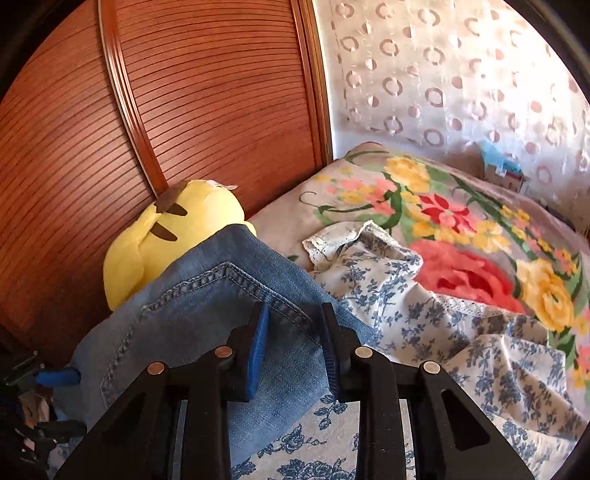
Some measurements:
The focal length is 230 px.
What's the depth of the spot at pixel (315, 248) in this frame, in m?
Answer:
roughly 0.497 m
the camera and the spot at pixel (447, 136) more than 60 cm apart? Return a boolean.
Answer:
true
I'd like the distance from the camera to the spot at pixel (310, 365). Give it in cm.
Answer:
roughly 11.2 cm
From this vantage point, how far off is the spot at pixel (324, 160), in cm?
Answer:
roughly 103.0 cm
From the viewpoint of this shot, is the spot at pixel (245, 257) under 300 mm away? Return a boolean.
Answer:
true
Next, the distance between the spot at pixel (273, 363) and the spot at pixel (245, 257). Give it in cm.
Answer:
roughly 6.6 cm
